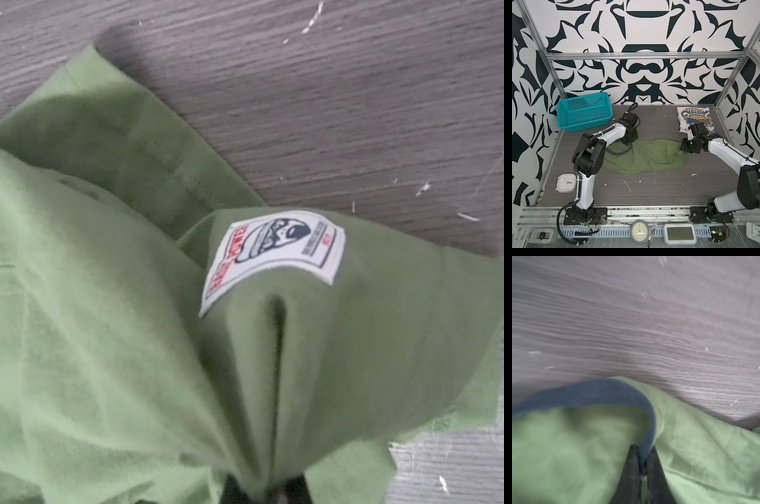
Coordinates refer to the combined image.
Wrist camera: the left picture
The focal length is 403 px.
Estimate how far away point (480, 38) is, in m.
0.134
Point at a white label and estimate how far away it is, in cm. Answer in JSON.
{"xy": [272, 260], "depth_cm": 9.7}
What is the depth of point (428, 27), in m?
0.138
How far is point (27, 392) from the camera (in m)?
0.156
